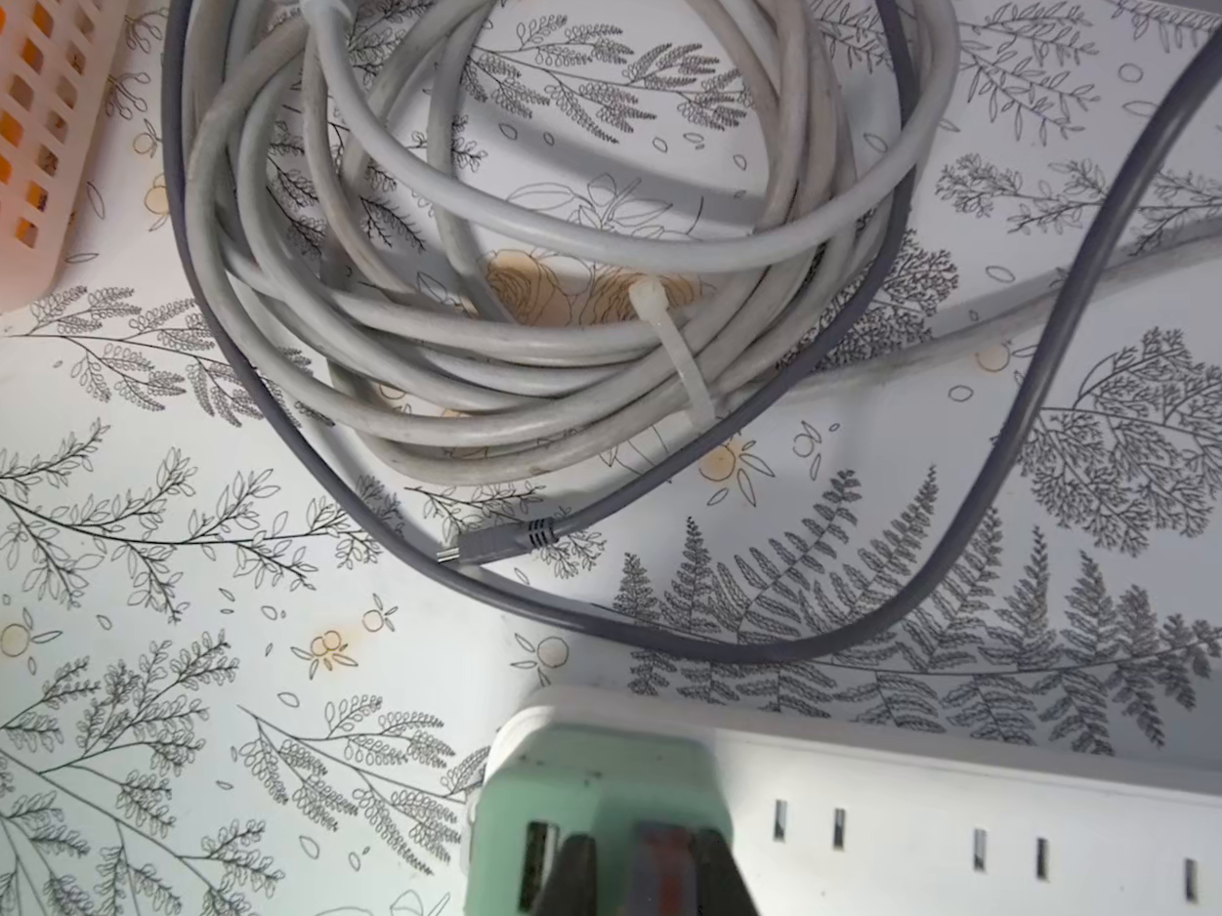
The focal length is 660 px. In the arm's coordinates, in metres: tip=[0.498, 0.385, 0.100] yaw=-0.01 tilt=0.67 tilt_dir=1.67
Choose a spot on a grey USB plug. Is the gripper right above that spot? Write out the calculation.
Grey USB plug: pixel (657, 881)
Going straight down, the gripper lands at: (638, 870)
Gap right in the image ~ 0.003 m
Gap up in the image ~ 0.002 m
Image right, in the arm's axes = (cos(yaw), sin(yaw)) = (cos(-0.01), sin(-0.01)) = (1.000, -0.010)
Image up, in the arm's axes = (-sin(yaw), cos(yaw)) = (0.010, 1.000)
Move = gap right * image right + gap up * image up = 0.003 * (1.000, -0.010) + 0.002 * (0.010, 1.000) = (0.003, 0.002) m
Goal = tip + move = (0.498, 0.385) + (0.003, 0.002) = (0.501, 0.387) m
Distance to move = sqrt(0.003**2 + 0.002**2) = 0.004 m
Lined up (within 0.02 m)? 0.004 < 0.02, so yes
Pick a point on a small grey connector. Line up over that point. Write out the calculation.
Small grey connector: pixel (498, 543)
Going straight down, the gripper lands at: (638, 870)
Gap right in the image ~ -0.048 m
Gap up in the image ~ 0.056 m
Image right, in the arm's axes = (cos(yaw), sin(yaw)) = (cos(-0.01), sin(-0.01)) = (1.000, -0.010)
Image up, in the arm's axes = (-sin(yaw), cos(yaw)) = (0.010, 1.000)
Move = gap right * image right + gap up * image up = -0.048 * (1.000, -0.010) + 0.056 * (0.010, 1.000) = (-0.047, 0.056) m
Goal = tip + move = (0.498, 0.385) + (-0.047, 0.056) = (0.451, 0.441) m
Distance to move = sqrt((-0.047)**2 + 0.056**2) = 0.073 m
Lined up before moving (within 0.02 m)? 0.073 >= 0.02, so no
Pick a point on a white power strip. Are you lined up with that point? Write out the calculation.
White power strip: pixel (1109, 796)
Going straight down, the gripper lands at: (638, 870)
Gap right in the image ~ 0.098 m
Gap up in the image ~ 0.001 m
Image right, in the arm's axes = (cos(yaw), sin(yaw)) = (cos(-0.01), sin(-0.01)) = (1.000, -0.010)
Image up, in the arm's axes = (-sin(yaw), cos(yaw)) = (0.010, 1.000)
Move = gap right * image right + gap up * image up = 0.098 * (1.000, -0.010) + 0.001 * (0.010, 1.000) = (0.098, 0.000) m
Goal = tip + move = (0.498, 0.385) + (0.098, 0.000) = (0.596, 0.385) m
Distance to move = sqrt(0.098**2 + 0.000**2) = 0.098 m
Lined up (within 0.02 m)? 0.098 >= 0.02, so no
